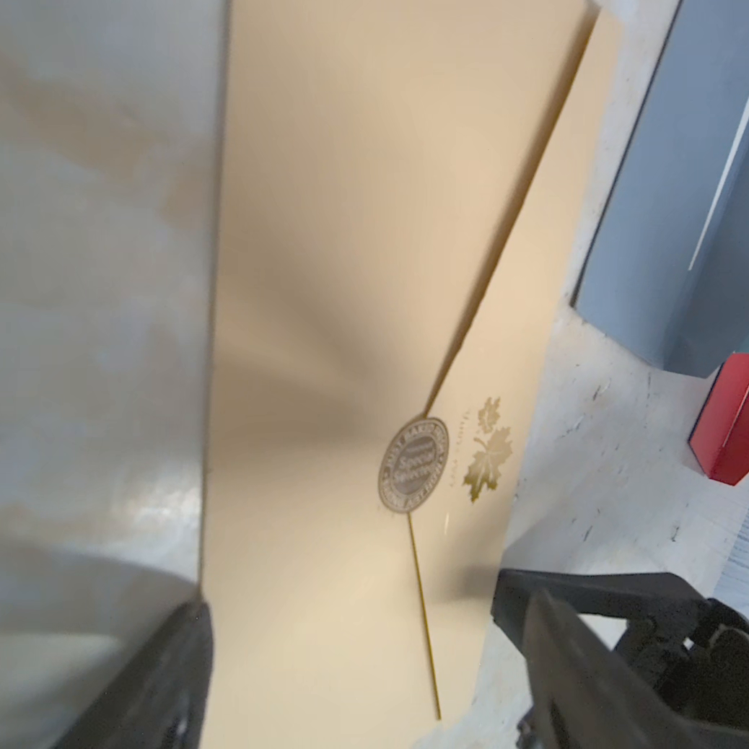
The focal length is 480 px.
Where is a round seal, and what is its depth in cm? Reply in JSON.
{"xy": [415, 458], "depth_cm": 11.9}
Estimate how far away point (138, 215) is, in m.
0.065
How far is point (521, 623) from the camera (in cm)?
16.7
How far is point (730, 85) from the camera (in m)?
0.182
